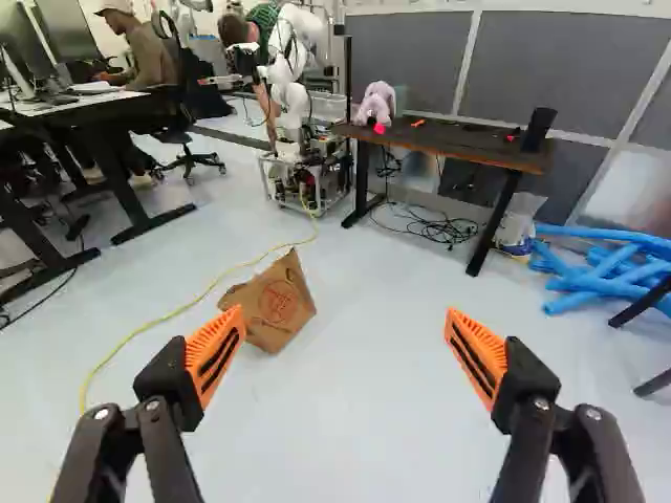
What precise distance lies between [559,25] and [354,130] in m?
1.08

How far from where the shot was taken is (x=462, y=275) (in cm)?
140.6

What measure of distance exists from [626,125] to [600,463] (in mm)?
1870

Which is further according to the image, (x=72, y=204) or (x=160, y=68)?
(x=72, y=204)

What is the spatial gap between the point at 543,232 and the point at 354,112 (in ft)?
4.89

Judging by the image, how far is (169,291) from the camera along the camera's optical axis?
4.304 feet

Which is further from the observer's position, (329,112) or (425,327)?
(329,112)

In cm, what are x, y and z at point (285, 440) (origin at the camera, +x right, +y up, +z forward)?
(-19.7, -59.5, 82.5)

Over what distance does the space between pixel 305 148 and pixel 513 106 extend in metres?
1.26

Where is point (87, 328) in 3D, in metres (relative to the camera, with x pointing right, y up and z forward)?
(-1.200, -0.313, 1.138)

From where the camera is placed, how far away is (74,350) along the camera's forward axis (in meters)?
1.05

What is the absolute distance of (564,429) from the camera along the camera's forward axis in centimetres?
10.1

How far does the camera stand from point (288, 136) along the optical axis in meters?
1.61

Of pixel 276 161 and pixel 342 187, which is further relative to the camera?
pixel 342 187

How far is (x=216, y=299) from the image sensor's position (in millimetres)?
1276

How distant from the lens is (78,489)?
7.4 centimetres

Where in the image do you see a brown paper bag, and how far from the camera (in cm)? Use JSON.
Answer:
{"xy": [276, 306], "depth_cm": 104.3}

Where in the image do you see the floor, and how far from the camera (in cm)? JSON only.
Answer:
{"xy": [347, 419], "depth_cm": 87.4}

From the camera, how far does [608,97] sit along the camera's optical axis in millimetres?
1178
